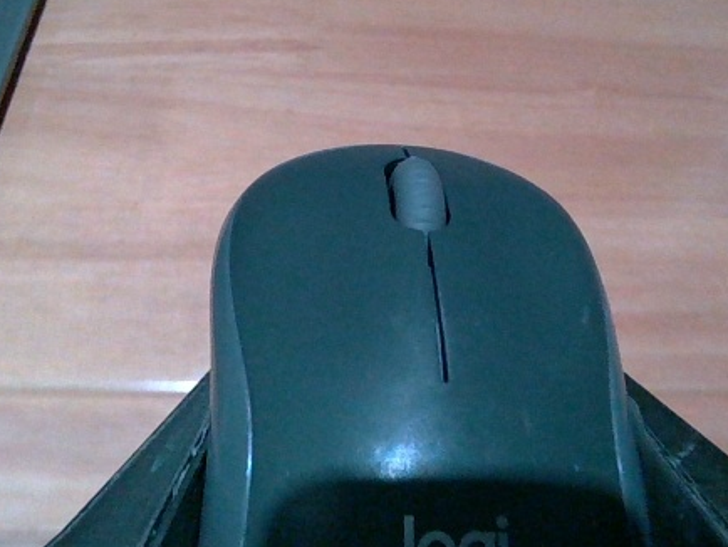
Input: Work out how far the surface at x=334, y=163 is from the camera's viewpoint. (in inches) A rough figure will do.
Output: Approximately 4in.
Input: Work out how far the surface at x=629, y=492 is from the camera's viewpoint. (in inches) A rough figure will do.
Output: Approximately 3in.
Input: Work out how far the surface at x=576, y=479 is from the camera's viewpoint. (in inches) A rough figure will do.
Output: Approximately 3in.
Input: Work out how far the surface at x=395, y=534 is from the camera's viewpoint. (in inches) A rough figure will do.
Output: Approximately 3in.
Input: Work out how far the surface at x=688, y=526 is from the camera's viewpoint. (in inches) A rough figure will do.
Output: Approximately 3in.
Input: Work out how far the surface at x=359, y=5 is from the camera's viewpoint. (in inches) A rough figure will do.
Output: Approximately 13in.
